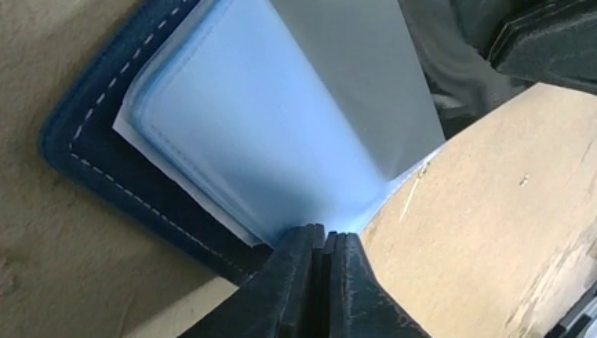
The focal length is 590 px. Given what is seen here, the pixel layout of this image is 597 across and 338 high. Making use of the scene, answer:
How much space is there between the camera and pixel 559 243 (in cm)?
40.8

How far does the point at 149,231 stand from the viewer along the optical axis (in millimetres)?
121

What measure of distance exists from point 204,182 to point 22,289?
0.116 ft

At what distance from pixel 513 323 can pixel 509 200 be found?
178 millimetres

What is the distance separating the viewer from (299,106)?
12.3 centimetres

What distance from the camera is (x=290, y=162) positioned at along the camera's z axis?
12.9cm

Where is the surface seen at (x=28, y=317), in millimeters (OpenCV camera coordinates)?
(-47, 26, 110)

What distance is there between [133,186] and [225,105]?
2.2cm

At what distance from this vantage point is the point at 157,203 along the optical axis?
114mm

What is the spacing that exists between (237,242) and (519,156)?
0.171 metres

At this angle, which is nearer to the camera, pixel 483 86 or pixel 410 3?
pixel 410 3

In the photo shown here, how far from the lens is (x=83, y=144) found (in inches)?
3.86

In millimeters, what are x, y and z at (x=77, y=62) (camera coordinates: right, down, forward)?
(-34, -16, 94)

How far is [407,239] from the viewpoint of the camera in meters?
0.213

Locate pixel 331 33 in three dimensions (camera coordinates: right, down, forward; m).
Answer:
(0.007, -0.027, 0.118)

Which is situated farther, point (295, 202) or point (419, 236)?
point (419, 236)

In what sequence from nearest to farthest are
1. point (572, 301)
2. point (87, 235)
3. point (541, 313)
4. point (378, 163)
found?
1. point (87, 235)
2. point (378, 163)
3. point (541, 313)
4. point (572, 301)

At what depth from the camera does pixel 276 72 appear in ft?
0.376

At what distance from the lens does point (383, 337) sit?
81 mm

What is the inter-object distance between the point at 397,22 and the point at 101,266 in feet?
0.253

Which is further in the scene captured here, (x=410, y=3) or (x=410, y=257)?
(x=410, y=257)

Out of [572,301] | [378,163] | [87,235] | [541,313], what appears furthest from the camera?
[572,301]

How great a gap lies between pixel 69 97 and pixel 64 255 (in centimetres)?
3.1
